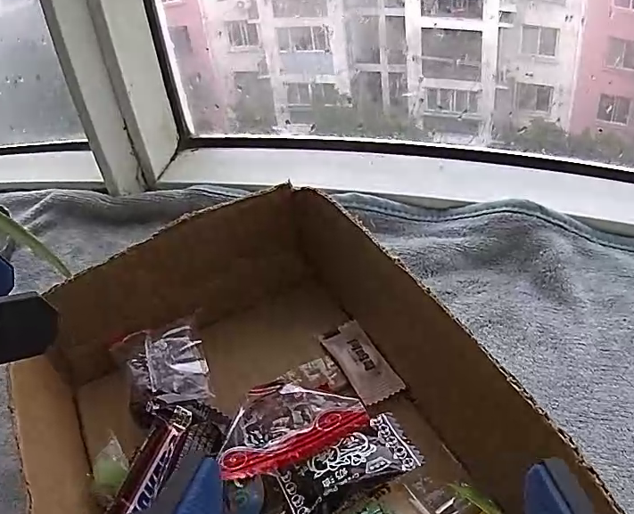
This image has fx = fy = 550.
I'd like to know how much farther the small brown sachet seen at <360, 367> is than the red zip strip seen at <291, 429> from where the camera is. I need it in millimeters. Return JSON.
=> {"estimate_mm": 72}
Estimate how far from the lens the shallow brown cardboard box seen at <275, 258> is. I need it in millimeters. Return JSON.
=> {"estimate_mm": 302}
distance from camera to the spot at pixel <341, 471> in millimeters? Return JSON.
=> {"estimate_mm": 173}
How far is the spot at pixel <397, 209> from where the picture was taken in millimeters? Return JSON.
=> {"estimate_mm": 350}
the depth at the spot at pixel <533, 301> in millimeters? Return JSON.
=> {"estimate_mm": 287}
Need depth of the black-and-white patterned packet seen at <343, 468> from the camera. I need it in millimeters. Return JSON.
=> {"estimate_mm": 173}
